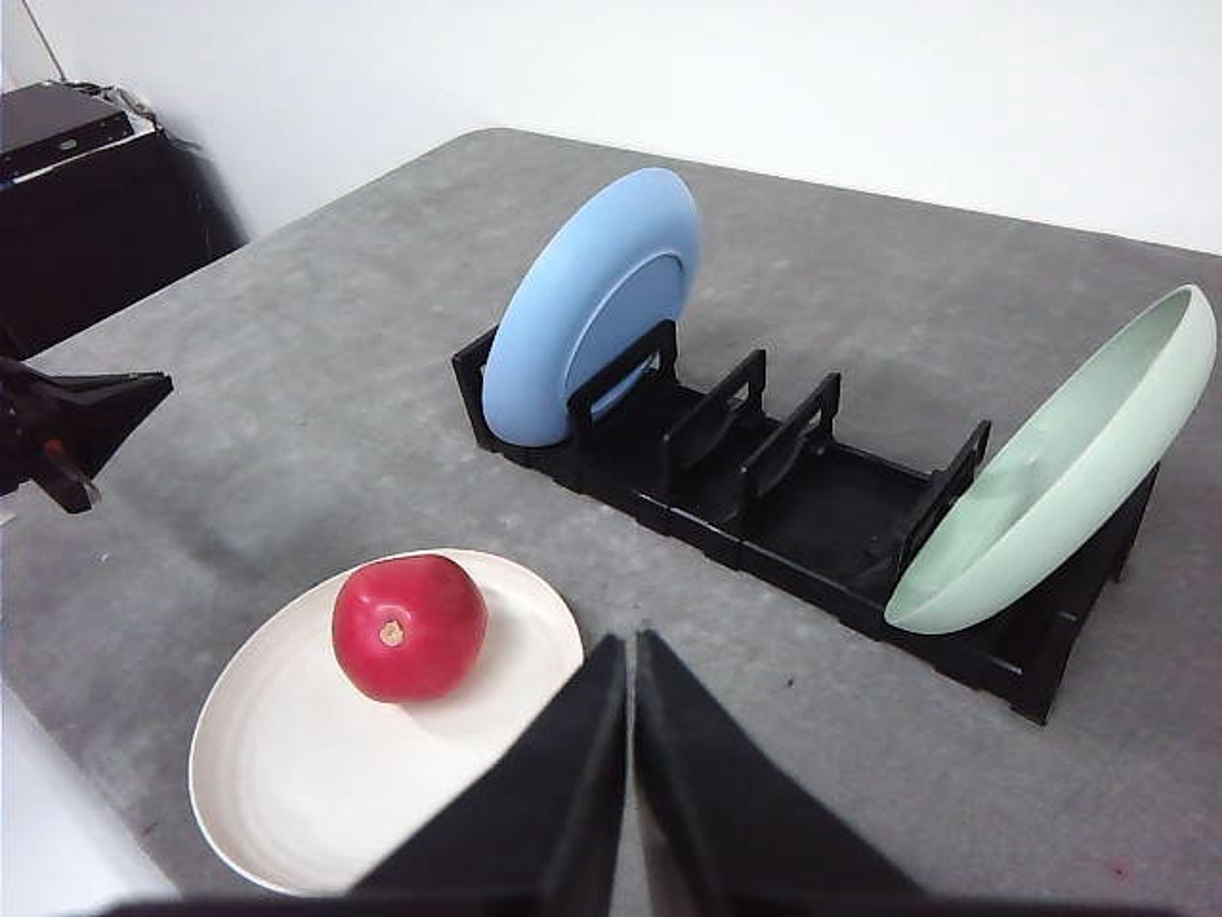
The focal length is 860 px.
Laying a cloth over one half of the frame, left or right, which half leaves the part of the rack @ 821,516 covered?
right
Would the white plate @ 312,778 be right of centre in a horizontally flipped copy of this image?
yes
